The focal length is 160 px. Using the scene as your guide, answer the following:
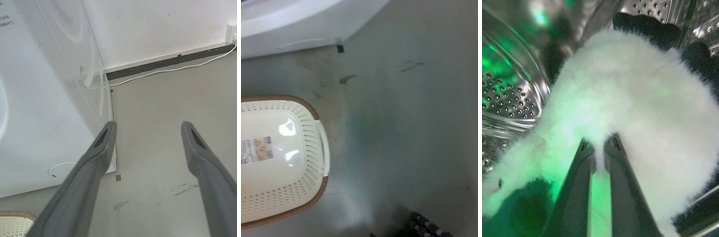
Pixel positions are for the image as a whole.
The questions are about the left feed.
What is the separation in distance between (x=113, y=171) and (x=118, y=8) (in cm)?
63.5

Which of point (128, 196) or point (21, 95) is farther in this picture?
point (128, 196)

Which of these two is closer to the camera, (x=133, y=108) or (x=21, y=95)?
(x=21, y=95)

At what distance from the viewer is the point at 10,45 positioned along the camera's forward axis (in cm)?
21.8

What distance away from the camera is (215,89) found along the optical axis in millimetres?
653

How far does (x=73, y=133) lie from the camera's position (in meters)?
0.35

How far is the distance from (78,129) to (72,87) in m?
0.09

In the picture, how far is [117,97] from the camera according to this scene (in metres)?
0.78

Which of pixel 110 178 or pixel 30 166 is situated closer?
pixel 30 166

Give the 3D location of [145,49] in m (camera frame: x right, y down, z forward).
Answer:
(0.132, -0.340, 0.782)

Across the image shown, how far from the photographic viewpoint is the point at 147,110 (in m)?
0.68

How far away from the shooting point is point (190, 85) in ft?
2.31

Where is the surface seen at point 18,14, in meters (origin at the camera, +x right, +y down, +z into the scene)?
(-0.112, -0.117, 0.194)

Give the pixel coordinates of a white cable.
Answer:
[172,69]

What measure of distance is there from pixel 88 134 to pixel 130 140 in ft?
0.89

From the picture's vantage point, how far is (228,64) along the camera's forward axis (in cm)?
73.4

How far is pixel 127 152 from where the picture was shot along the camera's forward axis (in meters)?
0.57
